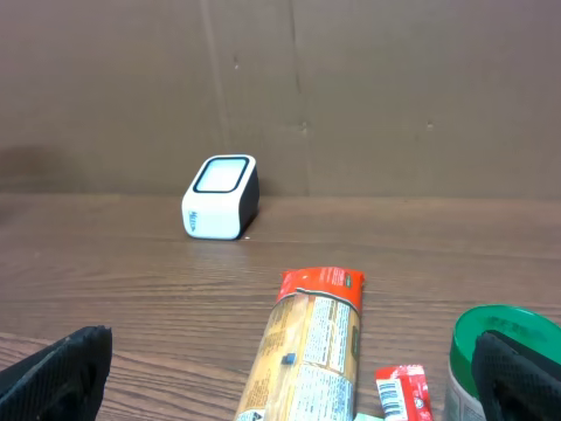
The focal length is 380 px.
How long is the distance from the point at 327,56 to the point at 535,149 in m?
0.321

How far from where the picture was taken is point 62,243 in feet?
1.970

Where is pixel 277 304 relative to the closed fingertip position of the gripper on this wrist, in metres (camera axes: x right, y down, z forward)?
(-0.006, 0.055, 0.266)

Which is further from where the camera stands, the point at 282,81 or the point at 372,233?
the point at 282,81

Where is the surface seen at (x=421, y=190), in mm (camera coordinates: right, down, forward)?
(223, -32, 590)

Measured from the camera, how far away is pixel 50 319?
0.426 metres

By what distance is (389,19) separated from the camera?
0.502 m

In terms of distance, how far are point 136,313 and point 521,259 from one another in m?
0.435

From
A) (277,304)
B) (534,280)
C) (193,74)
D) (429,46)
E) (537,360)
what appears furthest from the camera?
(193,74)

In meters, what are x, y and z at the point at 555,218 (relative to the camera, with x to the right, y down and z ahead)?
(0.368, 0.010, 0.490)

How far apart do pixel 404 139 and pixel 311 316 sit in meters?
0.351

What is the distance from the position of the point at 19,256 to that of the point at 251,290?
0.388 metres

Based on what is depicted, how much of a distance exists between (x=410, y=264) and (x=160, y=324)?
0.930 ft

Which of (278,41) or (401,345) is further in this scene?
(278,41)

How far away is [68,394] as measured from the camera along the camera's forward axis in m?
0.081

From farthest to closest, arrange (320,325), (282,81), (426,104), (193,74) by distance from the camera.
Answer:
(193,74) > (282,81) > (426,104) > (320,325)

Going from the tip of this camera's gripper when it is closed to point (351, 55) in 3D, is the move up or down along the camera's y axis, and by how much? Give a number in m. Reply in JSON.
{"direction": "up", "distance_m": 0.256}

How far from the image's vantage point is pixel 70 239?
0.610m

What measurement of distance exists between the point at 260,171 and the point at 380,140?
8.38 inches

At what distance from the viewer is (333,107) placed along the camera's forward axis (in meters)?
0.577

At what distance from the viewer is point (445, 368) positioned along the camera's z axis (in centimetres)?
30.2

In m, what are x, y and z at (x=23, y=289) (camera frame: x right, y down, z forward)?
(-0.327, 0.101, 0.492)

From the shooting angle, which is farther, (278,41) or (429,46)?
(278,41)

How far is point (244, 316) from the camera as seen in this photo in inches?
15.39

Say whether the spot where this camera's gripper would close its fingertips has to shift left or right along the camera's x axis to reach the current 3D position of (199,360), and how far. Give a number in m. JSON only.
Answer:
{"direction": "left", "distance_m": 0.076}

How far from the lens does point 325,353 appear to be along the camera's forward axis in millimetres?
289

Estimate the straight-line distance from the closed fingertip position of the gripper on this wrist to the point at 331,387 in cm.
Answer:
19.4
